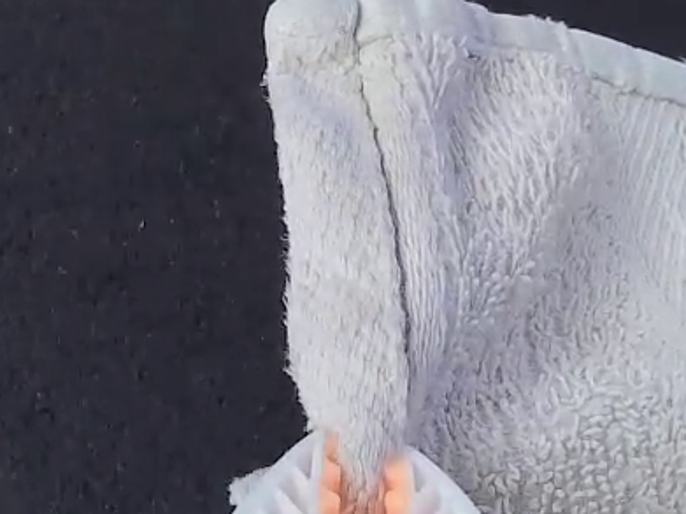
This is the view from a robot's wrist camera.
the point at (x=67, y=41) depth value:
19.7 centimetres
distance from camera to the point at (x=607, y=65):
16.0 centimetres
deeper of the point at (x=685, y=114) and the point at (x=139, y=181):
the point at (x=139, y=181)
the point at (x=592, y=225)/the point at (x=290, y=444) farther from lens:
the point at (x=290, y=444)
